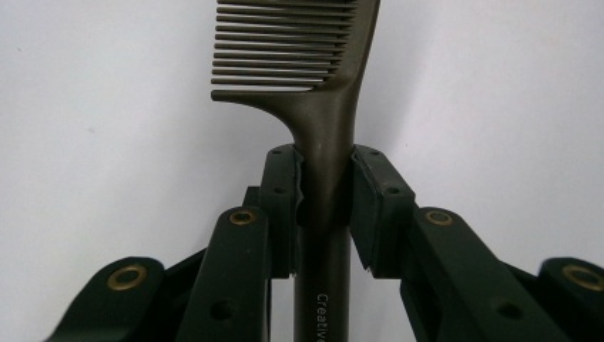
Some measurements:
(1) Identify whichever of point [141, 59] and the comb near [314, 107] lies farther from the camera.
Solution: Point [141, 59].
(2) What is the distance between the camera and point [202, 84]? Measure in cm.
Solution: Approximately 16 centimetres.
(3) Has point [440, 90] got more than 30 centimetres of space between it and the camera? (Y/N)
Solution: N.
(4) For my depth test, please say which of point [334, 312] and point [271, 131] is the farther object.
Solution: Point [271, 131].
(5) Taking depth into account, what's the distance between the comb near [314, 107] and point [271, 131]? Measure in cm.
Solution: Approximately 6 centimetres.
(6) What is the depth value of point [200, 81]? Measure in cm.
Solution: Approximately 16 centimetres.
